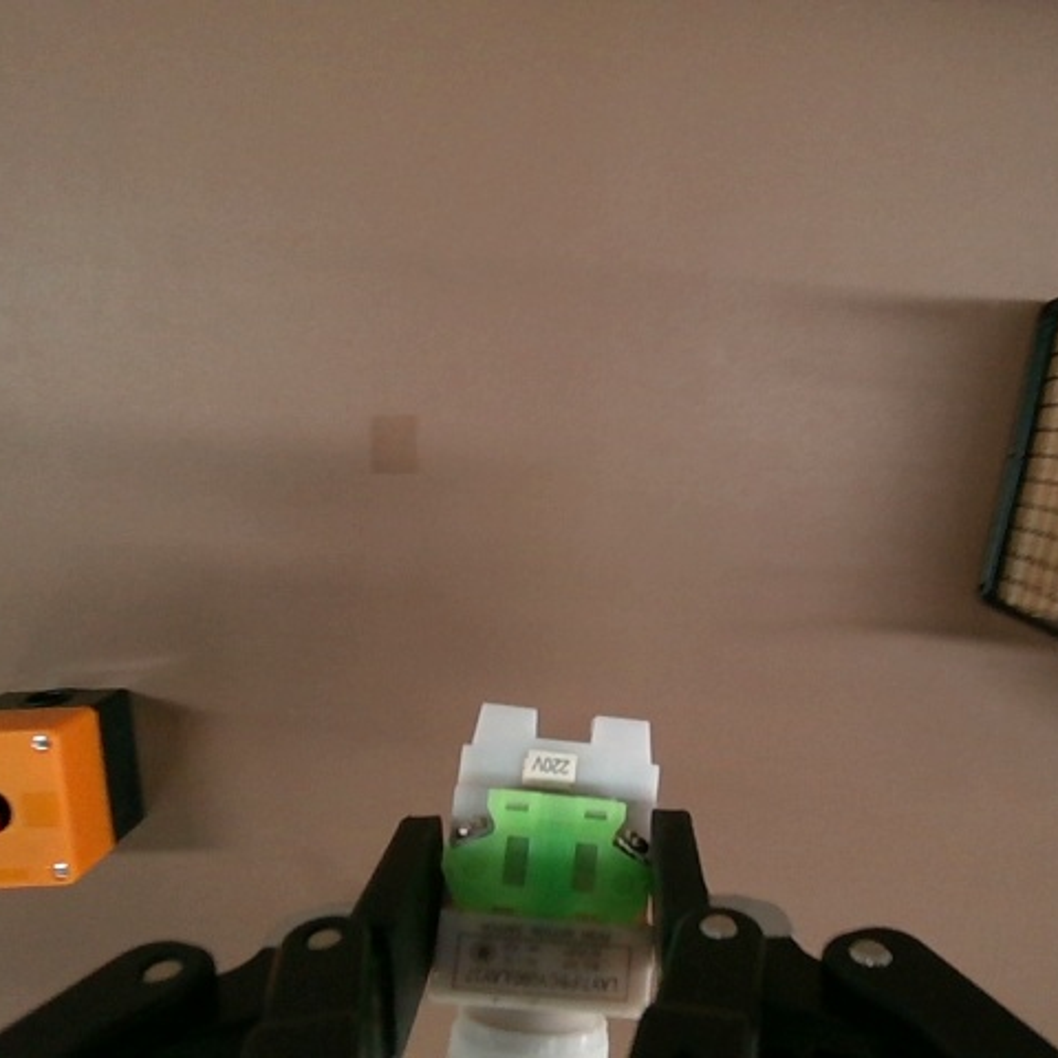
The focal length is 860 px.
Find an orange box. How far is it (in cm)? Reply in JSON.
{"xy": [12, 794], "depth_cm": 39.3}
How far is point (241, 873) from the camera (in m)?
0.467
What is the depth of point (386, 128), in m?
0.411
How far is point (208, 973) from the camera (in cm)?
10.8
